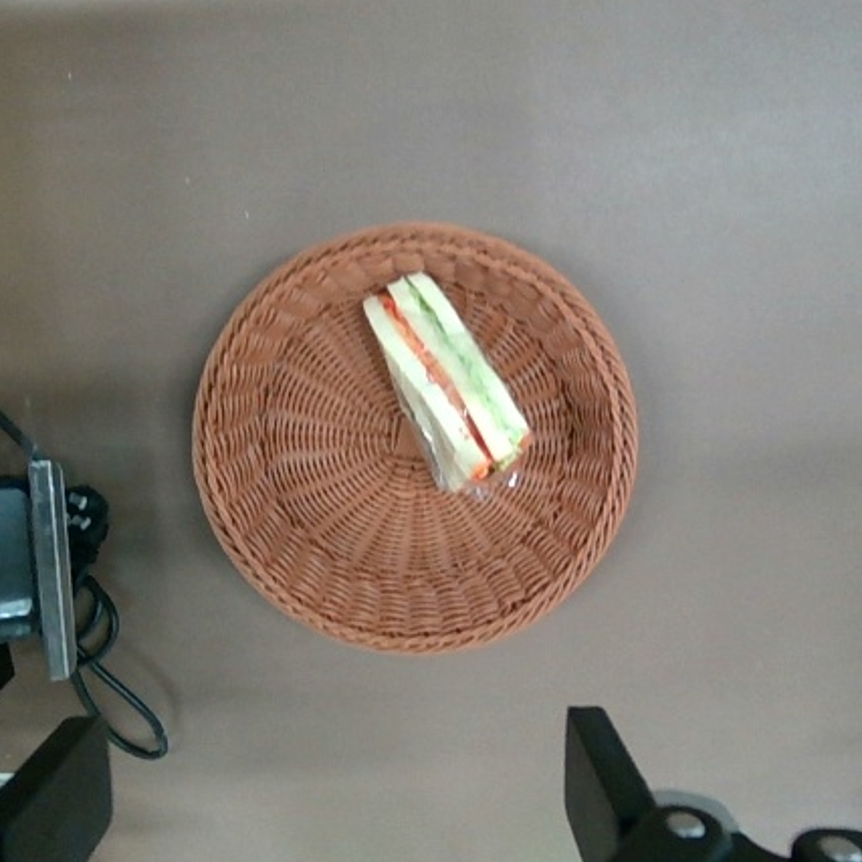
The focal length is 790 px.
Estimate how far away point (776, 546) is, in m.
0.602
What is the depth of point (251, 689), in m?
0.621
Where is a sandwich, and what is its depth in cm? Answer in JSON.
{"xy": [467, 416], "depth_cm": 45.0}
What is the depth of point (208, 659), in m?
0.612
